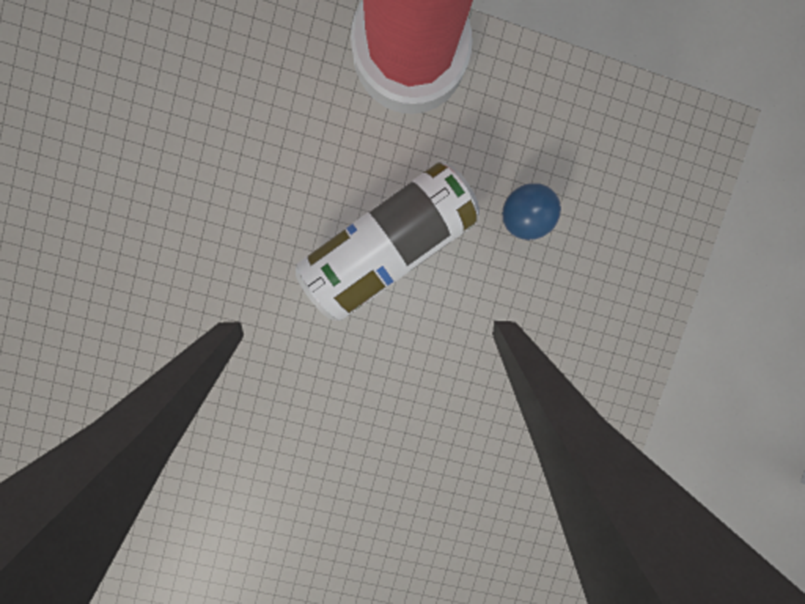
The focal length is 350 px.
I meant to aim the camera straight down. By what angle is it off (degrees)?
6 deg
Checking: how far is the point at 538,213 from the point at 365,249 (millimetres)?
126 mm
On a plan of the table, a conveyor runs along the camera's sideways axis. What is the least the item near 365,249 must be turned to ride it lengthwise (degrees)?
35 deg
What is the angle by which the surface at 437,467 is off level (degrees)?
0 deg
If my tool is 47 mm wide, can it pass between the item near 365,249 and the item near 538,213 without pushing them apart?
nope
